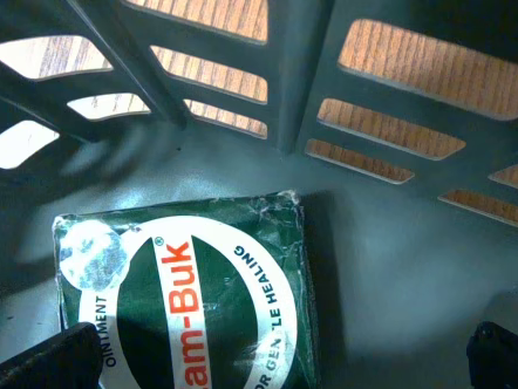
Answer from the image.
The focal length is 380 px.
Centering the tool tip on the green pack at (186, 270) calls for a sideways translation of 2.3 centimetres to the left.
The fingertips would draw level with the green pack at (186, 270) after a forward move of 0.9 centimetres.
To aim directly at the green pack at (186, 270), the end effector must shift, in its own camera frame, up.
